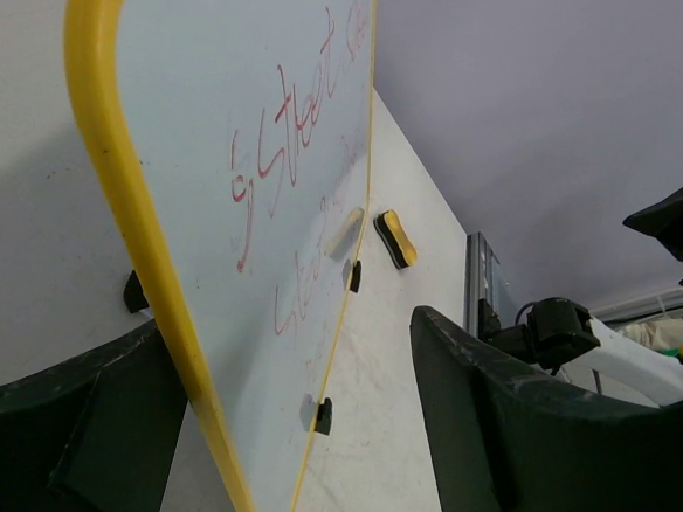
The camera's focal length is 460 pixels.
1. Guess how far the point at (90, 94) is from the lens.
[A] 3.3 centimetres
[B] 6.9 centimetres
[B] 6.9 centimetres
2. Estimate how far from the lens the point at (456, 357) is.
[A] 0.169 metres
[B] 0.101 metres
[B] 0.101 metres
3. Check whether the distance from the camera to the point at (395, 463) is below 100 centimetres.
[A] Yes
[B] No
[A] Yes
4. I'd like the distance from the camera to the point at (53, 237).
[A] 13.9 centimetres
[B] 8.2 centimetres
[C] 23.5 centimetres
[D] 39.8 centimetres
[C] 23.5 centimetres
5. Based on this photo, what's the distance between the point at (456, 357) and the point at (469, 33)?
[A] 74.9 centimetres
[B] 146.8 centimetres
[A] 74.9 centimetres
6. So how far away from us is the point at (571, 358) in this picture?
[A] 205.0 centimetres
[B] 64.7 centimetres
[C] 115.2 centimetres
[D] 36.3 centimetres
[B] 64.7 centimetres
